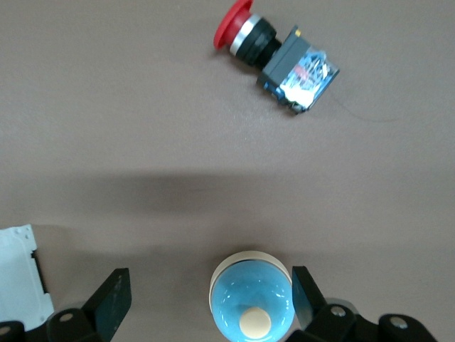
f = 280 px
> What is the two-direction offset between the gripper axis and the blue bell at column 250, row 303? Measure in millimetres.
25 mm right; 25 mm down
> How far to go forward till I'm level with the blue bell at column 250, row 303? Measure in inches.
Approx. 0.3 in
